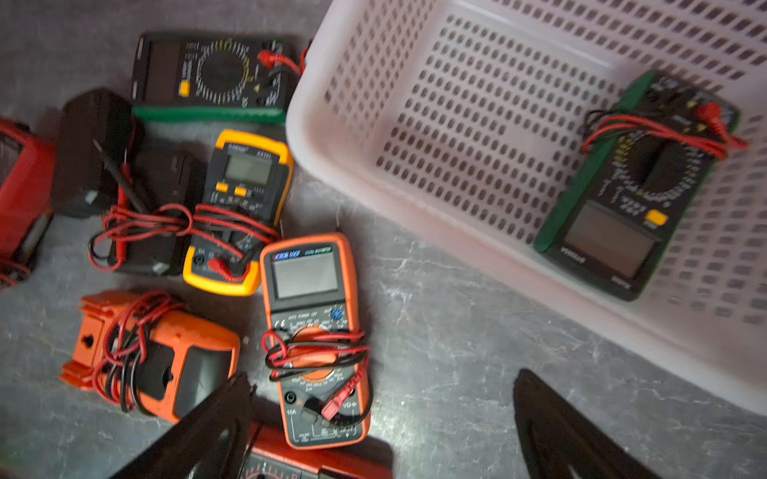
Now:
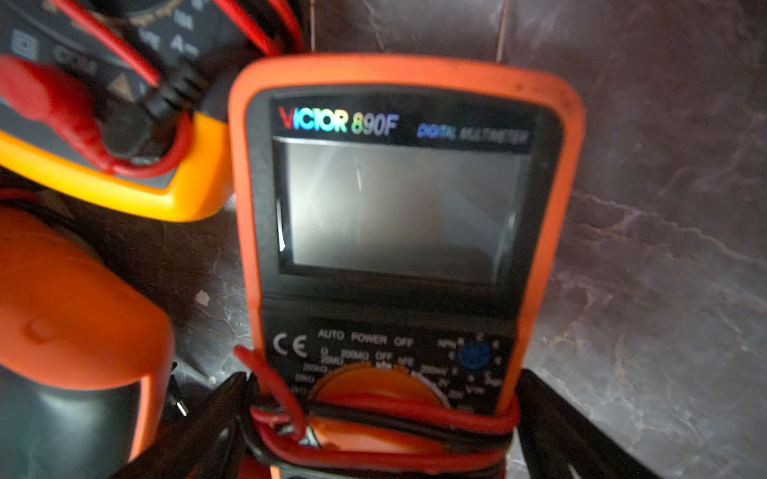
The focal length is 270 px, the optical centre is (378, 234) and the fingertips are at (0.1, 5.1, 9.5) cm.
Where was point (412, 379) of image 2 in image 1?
[320, 328]
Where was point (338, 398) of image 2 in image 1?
[297, 338]
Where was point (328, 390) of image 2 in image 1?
[294, 338]
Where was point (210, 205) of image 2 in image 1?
[253, 288]
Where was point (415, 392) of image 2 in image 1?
[322, 332]
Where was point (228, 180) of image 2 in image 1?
[259, 278]
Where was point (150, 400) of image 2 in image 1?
[234, 358]
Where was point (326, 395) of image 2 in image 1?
[293, 340]
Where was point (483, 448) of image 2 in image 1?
[349, 346]
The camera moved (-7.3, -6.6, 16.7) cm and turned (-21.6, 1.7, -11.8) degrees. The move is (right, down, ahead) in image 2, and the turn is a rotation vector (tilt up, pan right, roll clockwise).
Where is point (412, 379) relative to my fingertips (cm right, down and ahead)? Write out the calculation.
Match in image 1: (320, 328)
Lens distortion: small
With the camera's turn undone = (320, 328) rotated by (21.6, -1.7, 11.8) degrees = (307, 210)
Disparity in y = 210 - 379 = -169 px
Pixels from centre = 210 - 234 = -24 px
Depth = (focal length · move down - pixels from centre · move ahead) / disparity = (270 · (-6.6) - (-24) · 16.7) / (-169) = (-1782 - (-400.8)) / (-169) = -1381.2 / (-169) = 8.2 cm
Right of the camera ≈ 1.0 cm
Down from the camera ≈ 4.1 cm
Offset = (right, down, depth) - fingertips = (1.0, 4.1, 8.2) - (0.1, 5.1, 9.5) = (0.9, -1.0, -1.3) cm
Would the fingertips close on that exact spot? maybe
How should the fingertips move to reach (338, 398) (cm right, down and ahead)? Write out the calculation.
Match in image 1: (297, 338)
Lens distortion: small
With the camera's turn undone = (297, 338) rotated by (21.6, -1.7, 11.8) degrees = (285, 214)
Disparity in y = 214 - 398 = -184 px
Pixels from centre = 214 - 234 = -20 px
Depth = (focal length · move down - pixels from centre · move ahead) / disparity = (270 · (-6.6) - (-20) · 16.7) / (-184) = (-1782 - (-334)) / (-184) = -1448 / (-184) = 7.9 cm
Right of the camera ≈ -1.2 cm
Down from the camera ≈ 4.5 cm
Offset = (right, down, depth) - fingertips = (-1.2, 4.5, 7.9) - (0.1, 5.1, 9.5) = (-1.3, -0.6, -1.6) cm
Would the fingertips close on that exact spot? maybe
